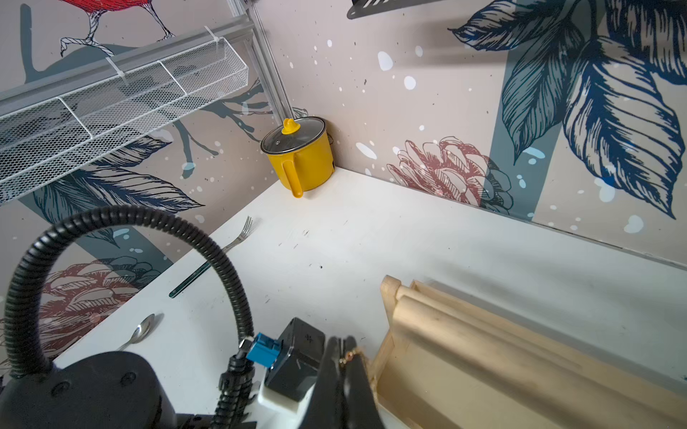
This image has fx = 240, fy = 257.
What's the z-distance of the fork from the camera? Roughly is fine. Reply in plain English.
Along the camera's viewing axis, the fork is 57 centimeters out.
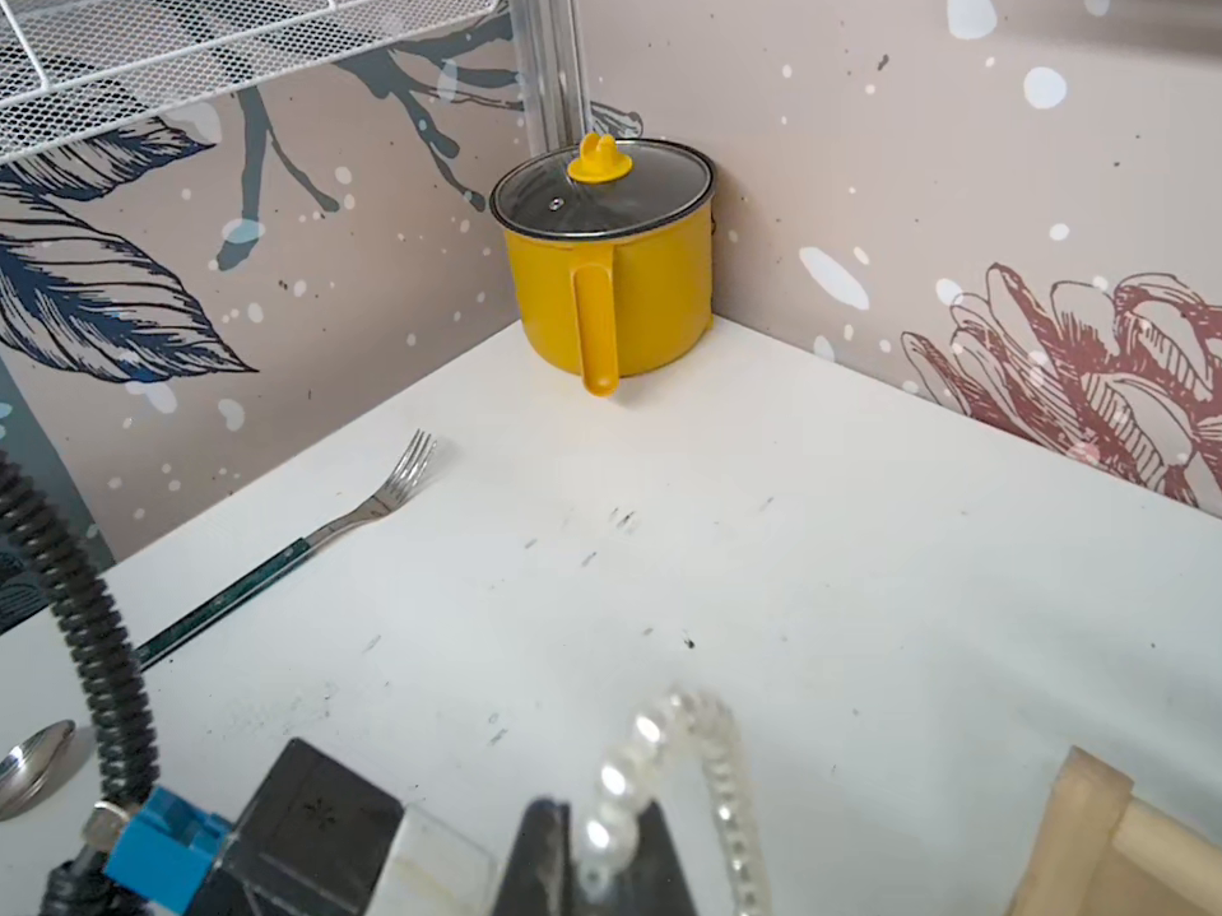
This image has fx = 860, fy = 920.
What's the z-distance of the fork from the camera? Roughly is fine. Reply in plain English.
Along the camera's viewing axis, the fork is 59 centimeters out.
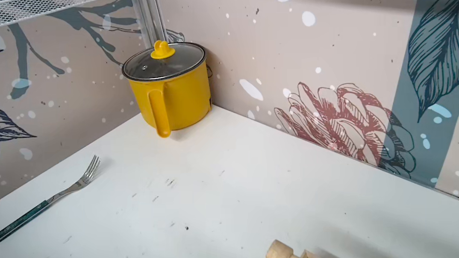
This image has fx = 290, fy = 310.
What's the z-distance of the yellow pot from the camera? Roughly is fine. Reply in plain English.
Along the camera's viewing axis, the yellow pot is 54 centimeters out.
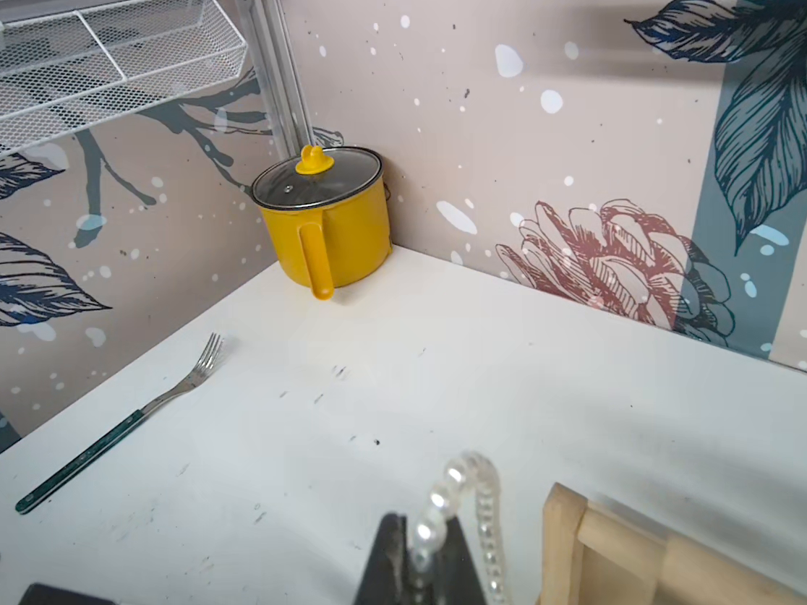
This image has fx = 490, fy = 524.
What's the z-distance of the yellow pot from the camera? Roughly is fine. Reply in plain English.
Along the camera's viewing axis, the yellow pot is 57 centimeters out.
